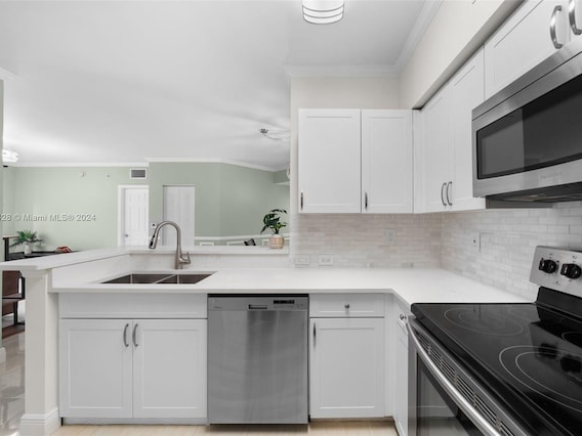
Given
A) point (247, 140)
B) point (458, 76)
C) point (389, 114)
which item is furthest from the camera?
point (247, 140)

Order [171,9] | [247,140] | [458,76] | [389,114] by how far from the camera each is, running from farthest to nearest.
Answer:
[247,140], [389,114], [171,9], [458,76]

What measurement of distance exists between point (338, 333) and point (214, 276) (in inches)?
36.7

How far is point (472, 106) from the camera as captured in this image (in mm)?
1514

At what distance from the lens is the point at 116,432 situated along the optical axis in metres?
1.94

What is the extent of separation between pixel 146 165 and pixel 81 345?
20.8ft

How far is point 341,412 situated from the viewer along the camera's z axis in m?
1.94

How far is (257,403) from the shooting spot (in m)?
1.91

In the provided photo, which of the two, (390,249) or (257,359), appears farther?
(390,249)

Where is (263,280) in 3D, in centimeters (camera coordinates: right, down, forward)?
(-17, 40, 214)

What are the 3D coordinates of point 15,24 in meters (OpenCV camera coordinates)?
(-1.78, -1.26, 2.16)

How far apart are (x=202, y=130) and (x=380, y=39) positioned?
3187mm

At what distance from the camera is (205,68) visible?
2752mm

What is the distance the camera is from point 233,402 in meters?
1.92

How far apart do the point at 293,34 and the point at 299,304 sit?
176cm

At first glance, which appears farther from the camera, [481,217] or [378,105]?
[378,105]

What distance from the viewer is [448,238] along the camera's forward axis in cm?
249

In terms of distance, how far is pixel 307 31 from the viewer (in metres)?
2.19

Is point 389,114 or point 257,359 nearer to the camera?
point 257,359

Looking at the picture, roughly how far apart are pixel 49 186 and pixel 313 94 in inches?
297

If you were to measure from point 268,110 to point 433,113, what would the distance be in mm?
2189

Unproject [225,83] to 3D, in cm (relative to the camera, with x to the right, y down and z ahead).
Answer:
(-60, -124, 307)

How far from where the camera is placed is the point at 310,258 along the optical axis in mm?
2707
